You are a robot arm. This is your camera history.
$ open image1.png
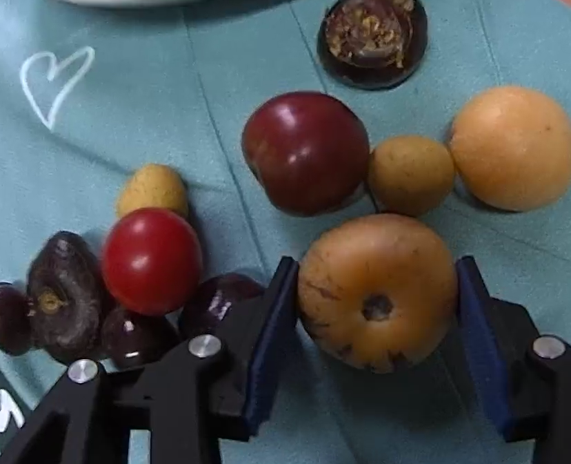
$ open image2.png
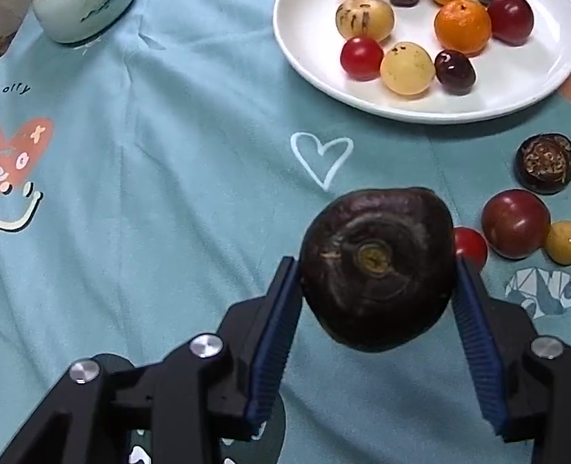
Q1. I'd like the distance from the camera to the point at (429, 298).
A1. Somewhere near 10.8 cm.

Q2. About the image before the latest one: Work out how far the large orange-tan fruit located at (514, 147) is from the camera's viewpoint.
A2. 11.0 cm from the camera.

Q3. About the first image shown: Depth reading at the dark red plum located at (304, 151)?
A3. 11.9 cm.

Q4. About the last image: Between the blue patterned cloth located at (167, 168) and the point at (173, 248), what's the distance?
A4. My estimate is 6.4 cm.

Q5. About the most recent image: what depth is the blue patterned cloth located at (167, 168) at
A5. The camera is 30.8 cm from the blue patterned cloth located at (167, 168).

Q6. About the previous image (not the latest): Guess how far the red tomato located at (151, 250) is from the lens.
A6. Its depth is about 11.5 cm.

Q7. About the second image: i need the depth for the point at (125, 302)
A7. The depth is 27.1 cm.

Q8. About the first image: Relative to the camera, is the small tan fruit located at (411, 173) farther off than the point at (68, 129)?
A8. no

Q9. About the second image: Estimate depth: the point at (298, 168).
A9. 27.9 cm.

